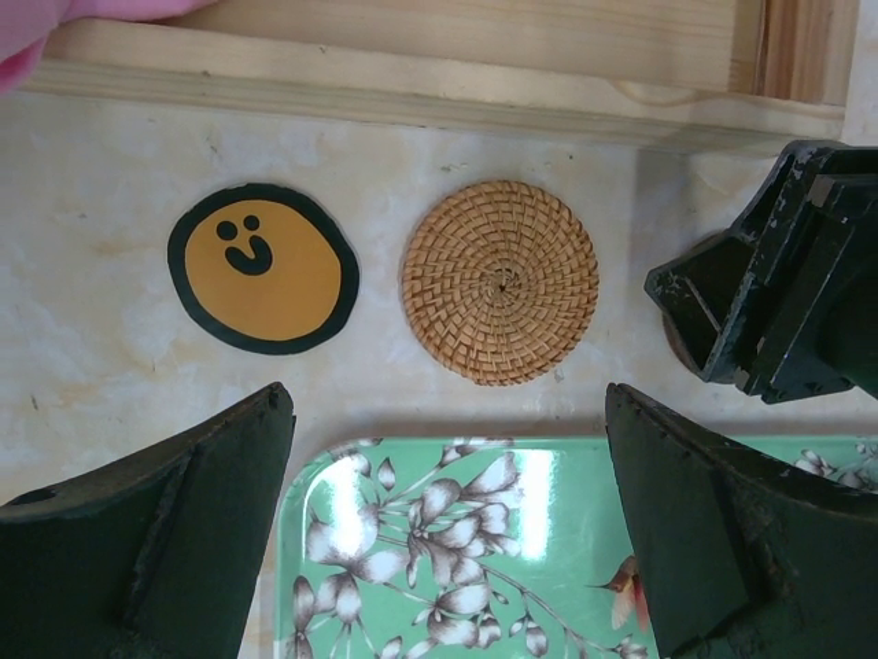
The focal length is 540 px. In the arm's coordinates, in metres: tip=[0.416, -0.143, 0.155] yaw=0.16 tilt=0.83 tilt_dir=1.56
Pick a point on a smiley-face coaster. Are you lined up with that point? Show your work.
Smiley-face coaster: at (264, 267)
Going straight down, the gripper lands at: (403, 353)
Gap right in the picture ≈ -0.069 m
Gap up in the picture ≈ 0.045 m
Picture right, in the arm's axes = (cos(yaw), sin(yaw)) = (cos(0.16), sin(0.16)) = (0.987, 0.159)
Picture up, in the arm's axes = (-sin(yaw), cos(yaw)) = (-0.159, 0.987)
Move = gap right × picture right + gap up × picture up = -0.069 × (0.987, 0.159) + 0.045 × (-0.159, 0.987) = (-0.075, 0.033) m
Goal = tip + move = (0.416, -0.143) + (-0.075, 0.033) = (0.341, -0.110) m
Length of the move = √((-0.075)² + 0.033²) = 0.082 m
Lined up (within 0.02 m)? 0.082 ≥ 0.02, so no
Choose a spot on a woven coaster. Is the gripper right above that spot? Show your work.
Woven coaster: at (501, 264)
Going straight down, the gripper lands at: (403, 353)
Gap right in the picture ≈ 0.052 m
Gap up in the picture ≈ 0.047 m
Picture right, in the arm's axes = (cos(yaw), sin(yaw)) = (cos(0.16), sin(0.16)) = (0.987, 0.159)
Picture up, in the arm's axes = (-sin(yaw), cos(yaw)) = (-0.159, 0.987)
Move = gap right × picture right + gap up × picture up = 0.052 × (0.987, 0.159) + 0.047 × (-0.159, 0.987) = (0.044, 0.055) m
Goal = tip + move = (0.416, -0.143) + (0.044, 0.055) = (0.460, -0.088) m
Length of the move = √(0.044² + 0.055²) = 0.070 m
Lined up (within 0.02 m)? 0.070 ≥ 0.02, so no
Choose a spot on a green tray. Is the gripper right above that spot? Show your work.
Green tray: at (428, 548)
Going straight down, the gripper lands at: (403, 353)
Gap right in the picture ≈ 0.014 m
Gap up in the picture ≈ -0.109 m
Picture right, in the arm's axes = (cos(yaw), sin(yaw)) = (cos(0.16), sin(0.16)) = (0.987, 0.159)
Picture up, in the arm's axes = (-sin(yaw), cos(yaw)) = (-0.159, 0.987)
Move = gap right × picture right + gap up × picture up = 0.014 × (0.987, 0.159) + (-0.109) × (-0.159, 0.987) = (0.031, -0.105) m
Goal = tip + move = (0.416, -0.143) + (0.031, -0.105) = (0.447, -0.248) m
Length of the move = √(0.031² + (-0.105)²) = 0.109 m
Lined up (within 0.02 m)? 0.109 ≥ 0.02, so no
